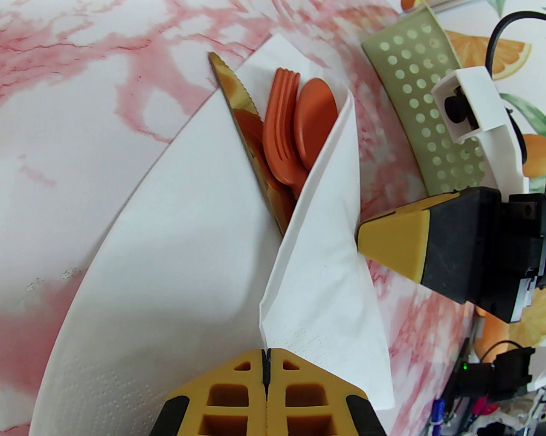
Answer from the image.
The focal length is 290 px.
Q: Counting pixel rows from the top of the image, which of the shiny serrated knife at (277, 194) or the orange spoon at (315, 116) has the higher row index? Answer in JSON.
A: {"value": "the shiny serrated knife"}
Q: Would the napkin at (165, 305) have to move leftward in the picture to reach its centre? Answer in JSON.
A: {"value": "no"}
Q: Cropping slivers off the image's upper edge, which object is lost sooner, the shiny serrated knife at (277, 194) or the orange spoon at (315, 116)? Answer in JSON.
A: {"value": "the orange spoon"}
